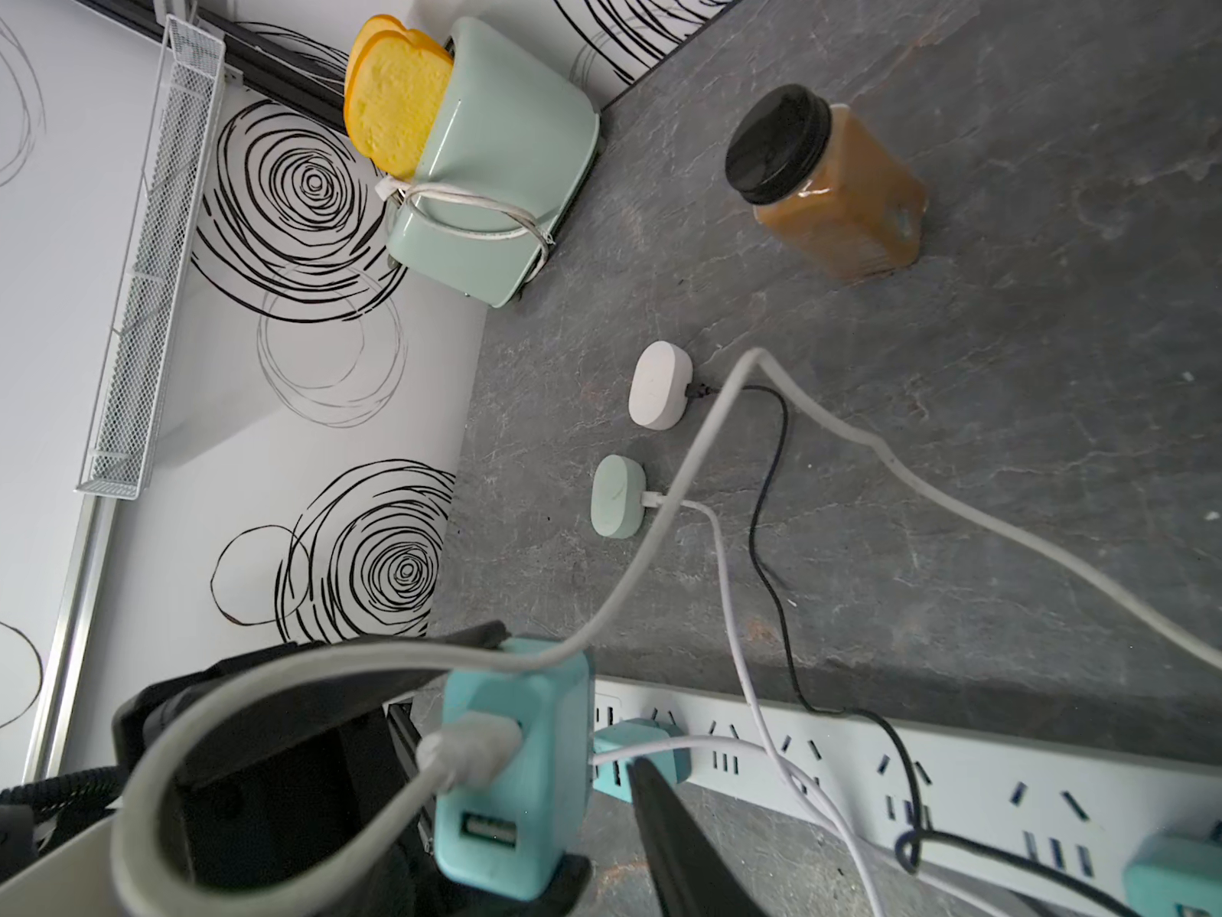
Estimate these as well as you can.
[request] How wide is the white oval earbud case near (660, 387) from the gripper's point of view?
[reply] 4.6cm
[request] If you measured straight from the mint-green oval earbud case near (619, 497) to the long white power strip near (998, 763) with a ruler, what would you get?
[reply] 24.7cm
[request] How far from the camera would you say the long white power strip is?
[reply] 18.3cm
